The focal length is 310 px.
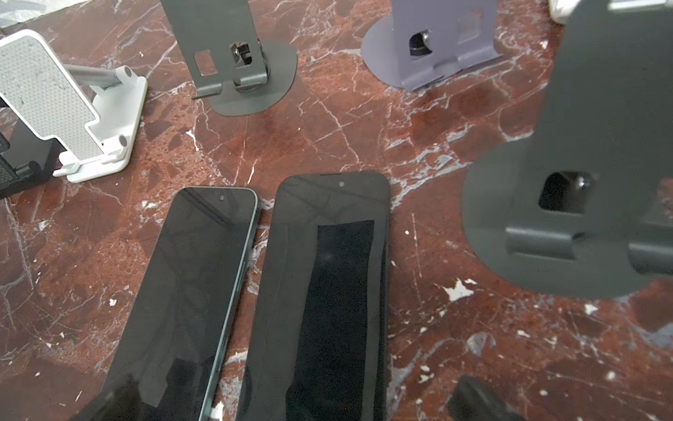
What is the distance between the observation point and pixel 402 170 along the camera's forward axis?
7.99 inches

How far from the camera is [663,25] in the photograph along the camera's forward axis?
0.09 m

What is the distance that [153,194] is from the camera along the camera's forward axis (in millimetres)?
234

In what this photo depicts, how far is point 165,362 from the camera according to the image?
169 millimetres

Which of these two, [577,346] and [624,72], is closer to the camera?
[624,72]

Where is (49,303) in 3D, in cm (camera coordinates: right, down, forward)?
(-21.6, 6.6, 20.7)

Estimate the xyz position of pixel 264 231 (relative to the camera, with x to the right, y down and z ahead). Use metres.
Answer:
(-0.049, 0.013, 0.203)

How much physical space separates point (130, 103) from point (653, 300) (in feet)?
1.24

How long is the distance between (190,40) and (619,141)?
0.758ft

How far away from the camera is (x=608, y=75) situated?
0.333ft

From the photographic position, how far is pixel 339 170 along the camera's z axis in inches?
8.33

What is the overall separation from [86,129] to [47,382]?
17.7 cm

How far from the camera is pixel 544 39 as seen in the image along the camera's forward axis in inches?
8.92

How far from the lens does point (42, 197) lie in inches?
10.25

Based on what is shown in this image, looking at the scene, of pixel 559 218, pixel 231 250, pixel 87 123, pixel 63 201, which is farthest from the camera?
pixel 63 201

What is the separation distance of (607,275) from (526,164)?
79 millimetres

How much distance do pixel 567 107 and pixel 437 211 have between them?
8.6cm

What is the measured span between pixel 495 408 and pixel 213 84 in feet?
0.78

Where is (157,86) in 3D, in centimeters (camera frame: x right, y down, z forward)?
(-18.3, -11.8, 29.6)

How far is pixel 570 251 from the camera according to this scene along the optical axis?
12.9 cm

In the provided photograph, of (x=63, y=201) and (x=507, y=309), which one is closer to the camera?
(x=507, y=309)

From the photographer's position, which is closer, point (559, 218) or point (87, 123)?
point (559, 218)

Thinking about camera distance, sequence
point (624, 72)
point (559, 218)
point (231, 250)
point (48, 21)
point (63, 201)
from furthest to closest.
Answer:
point (48, 21) → point (63, 201) → point (231, 250) → point (559, 218) → point (624, 72)
